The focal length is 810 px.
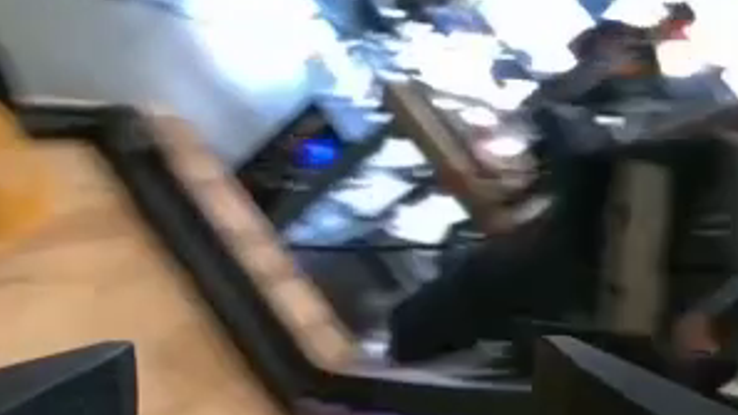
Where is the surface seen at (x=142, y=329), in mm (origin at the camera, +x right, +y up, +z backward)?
(-162, -87, -556)

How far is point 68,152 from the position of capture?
620 millimetres

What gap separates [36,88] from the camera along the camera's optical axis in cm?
228.4

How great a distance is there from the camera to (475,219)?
1883 mm

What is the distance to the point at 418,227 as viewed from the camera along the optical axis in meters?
3.131

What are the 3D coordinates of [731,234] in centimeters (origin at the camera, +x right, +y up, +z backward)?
(8.9, -0.7, -21.2)

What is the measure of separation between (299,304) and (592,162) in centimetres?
53.5

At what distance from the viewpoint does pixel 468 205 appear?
188.3cm

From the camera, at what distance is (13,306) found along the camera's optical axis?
0.464 meters

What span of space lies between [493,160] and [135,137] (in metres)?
1.556

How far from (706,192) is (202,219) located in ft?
1.739

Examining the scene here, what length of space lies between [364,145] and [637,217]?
1.910m

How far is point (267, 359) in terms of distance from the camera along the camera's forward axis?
2.086ft

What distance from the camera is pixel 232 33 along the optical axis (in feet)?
13.237

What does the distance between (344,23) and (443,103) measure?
8.037 ft

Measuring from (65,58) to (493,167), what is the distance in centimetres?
142.7

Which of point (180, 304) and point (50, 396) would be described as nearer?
point (50, 396)

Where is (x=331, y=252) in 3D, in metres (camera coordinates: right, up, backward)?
(-0.138, -0.157, -2.801)

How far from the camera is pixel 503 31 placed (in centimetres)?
428.3
